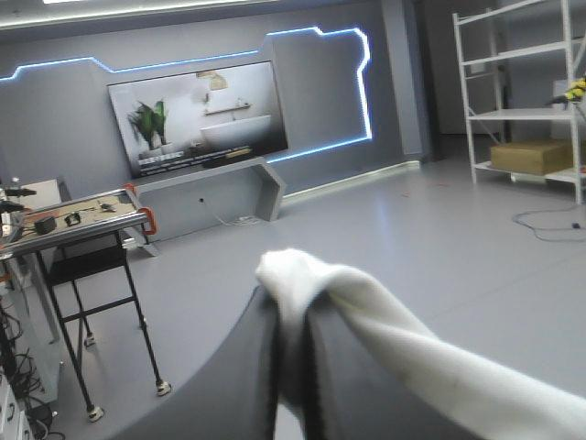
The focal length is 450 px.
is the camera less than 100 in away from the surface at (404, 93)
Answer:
no
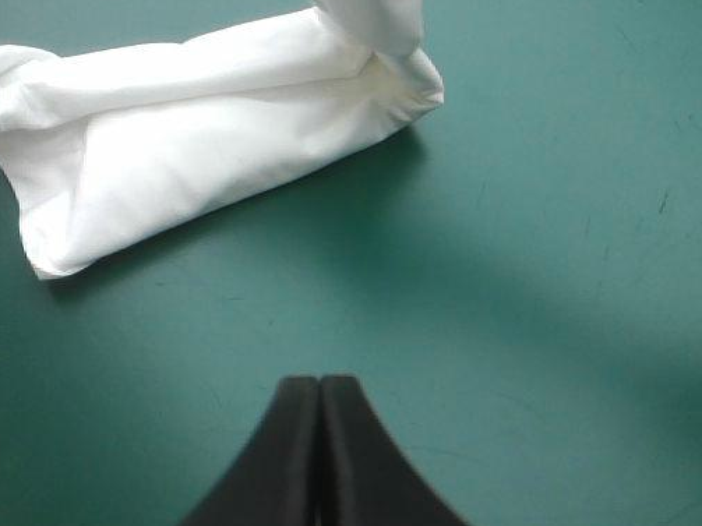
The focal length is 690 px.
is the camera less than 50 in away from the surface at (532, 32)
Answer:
yes
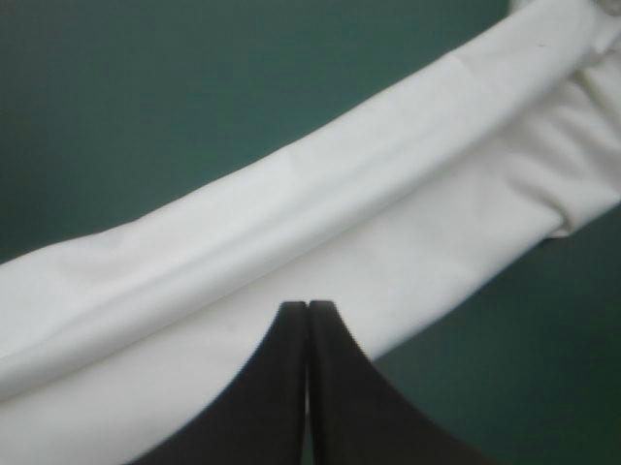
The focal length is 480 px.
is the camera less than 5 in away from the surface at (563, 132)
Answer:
no
